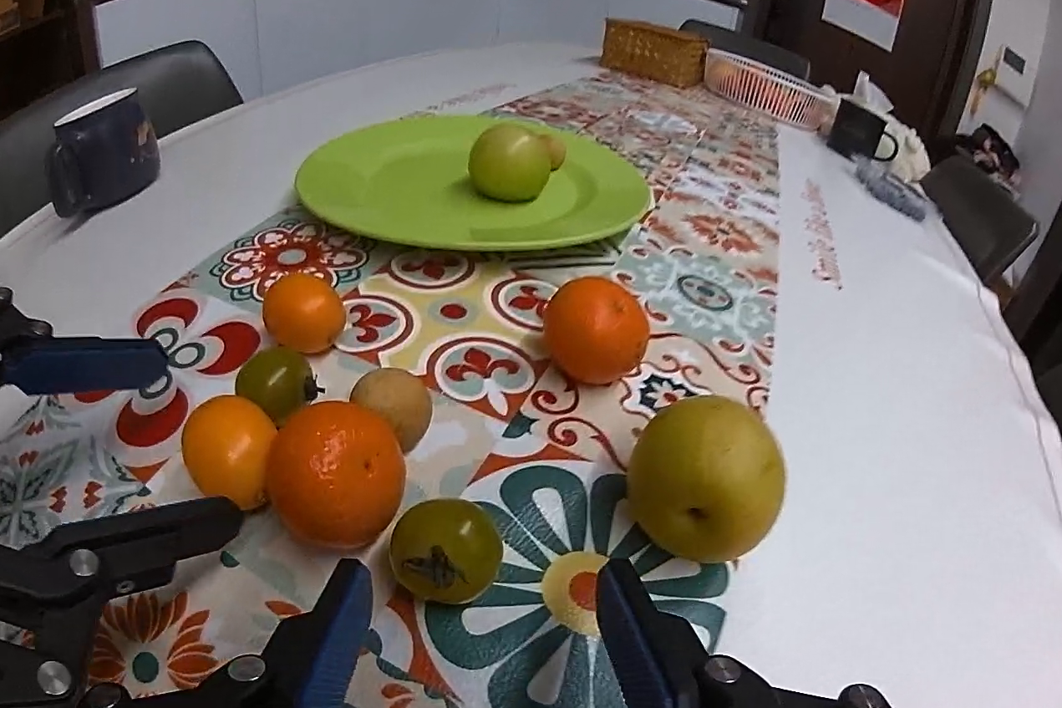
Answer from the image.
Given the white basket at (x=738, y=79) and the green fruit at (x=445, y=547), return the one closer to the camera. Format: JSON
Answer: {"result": "green fruit"}
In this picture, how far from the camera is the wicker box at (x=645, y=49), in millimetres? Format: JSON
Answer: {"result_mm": 647}
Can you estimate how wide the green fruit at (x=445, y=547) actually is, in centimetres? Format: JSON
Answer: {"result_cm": 2.9}
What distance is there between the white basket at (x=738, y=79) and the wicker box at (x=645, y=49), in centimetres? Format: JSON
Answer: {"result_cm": 16.6}
